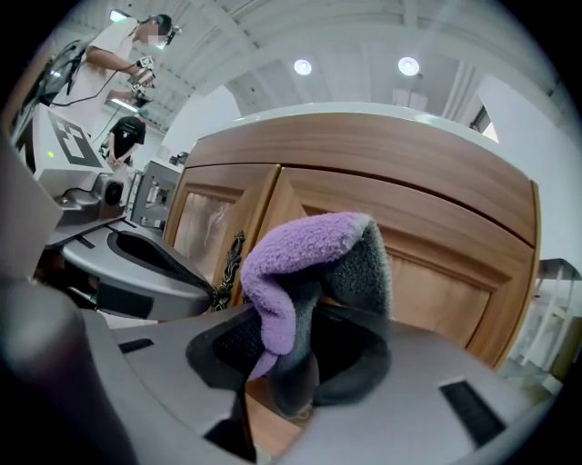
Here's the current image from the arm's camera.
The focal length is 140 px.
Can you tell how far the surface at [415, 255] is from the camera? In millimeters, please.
approx. 76mm

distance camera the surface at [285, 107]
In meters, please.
approx. 0.146m

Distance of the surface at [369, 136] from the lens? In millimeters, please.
approx. 95mm

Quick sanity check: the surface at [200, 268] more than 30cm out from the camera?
no

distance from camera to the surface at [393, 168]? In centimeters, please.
approx. 8.5cm

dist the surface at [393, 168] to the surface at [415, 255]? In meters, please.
approx. 0.067m

